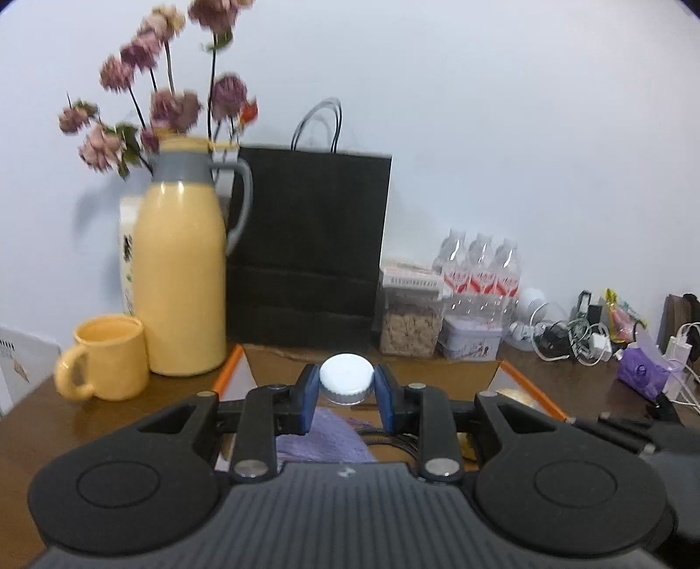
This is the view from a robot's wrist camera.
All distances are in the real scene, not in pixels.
**Let me check the distance from pixel column 505, row 313 to pixel column 115, row 193. Roughly is fine. Say it as you would aloud.**
eighty-eight centimetres

**Let me check the distance from pixel column 243, row 392 to pixel column 401, row 429. Roughly is fine. Say it as you would aloud.**
twenty-six centimetres

**Let me check the distance from pixel column 528, row 163 to pixel column 262, row 96. Roughly is fine. Say it as you would aloud.**
fifty-seven centimetres

**Work out how far pixel column 401, row 429 is from the camera's viewpoint. Roughly is fine. Say it as you would aloud.**
ten centimetres

**Please report the distance between the lens and pixel column 121, row 324. Roughly is fine. Say it as you would aloud.**
thirty-five centimetres

**pixel column 243, row 392 further than 14 centimetres from cam
Yes or no?**
yes

**Report the depth value at pixel column 115, row 193. Roughly is fine. Say it as you would aloud.**
fifty-six centimetres

**Out of pixel column 262, row 96 and pixel column 505, row 313, which one is the farther away?**
pixel column 505, row 313

